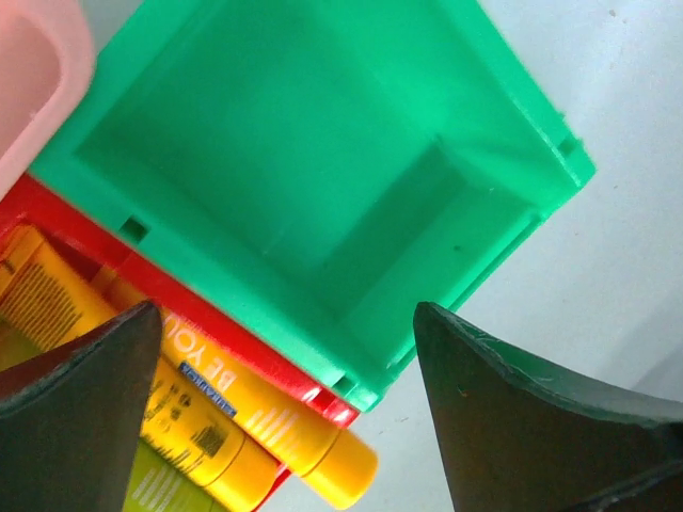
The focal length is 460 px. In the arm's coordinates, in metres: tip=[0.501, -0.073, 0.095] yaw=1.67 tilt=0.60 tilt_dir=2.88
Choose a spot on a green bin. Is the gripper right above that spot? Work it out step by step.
Green bin: pixel (318, 146)
Going straight down, the gripper lands at: (287, 315)
Error right in the picture ≈ 0.033 m
Error up in the picture ≈ 0.047 m
Picture right, in the arm's axes = (cos(yaw), sin(yaw)) = (cos(1.67), sin(1.67)) = (-0.099, 0.995)
Picture up, in the arm's axes = (-sin(yaw), cos(yaw)) = (-0.995, -0.099)
Move = error right × picture right + error up × picture up = 0.033 × (-0.099, 0.995) + 0.047 × (-0.995, -0.099) = (-0.050, 0.028) m
Goal = tip + move = (0.501, -0.073) + (-0.050, 0.028) = (0.451, -0.045) m
Distance to move = √((-0.050)² + 0.028²) = 0.057 m
Lined up (within 0.02 m)? 0.057 ≥ 0.02, so no
